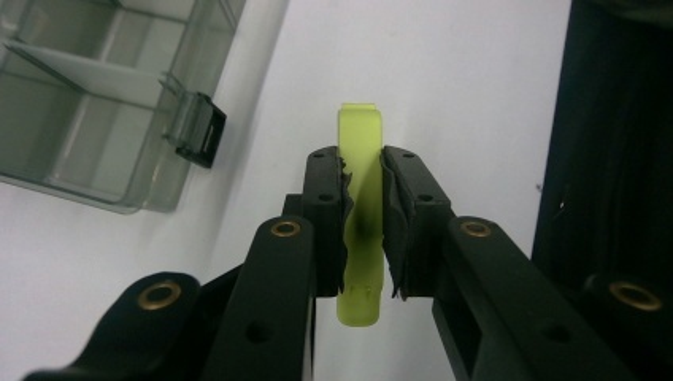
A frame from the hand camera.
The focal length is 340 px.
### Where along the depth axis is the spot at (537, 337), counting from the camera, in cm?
5cm.

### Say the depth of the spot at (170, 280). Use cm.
6cm.

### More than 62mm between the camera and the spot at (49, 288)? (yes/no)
Yes.

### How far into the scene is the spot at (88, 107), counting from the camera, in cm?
17cm.

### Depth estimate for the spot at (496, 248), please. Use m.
0.07m.

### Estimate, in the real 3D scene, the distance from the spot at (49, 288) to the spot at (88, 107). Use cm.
9cm.

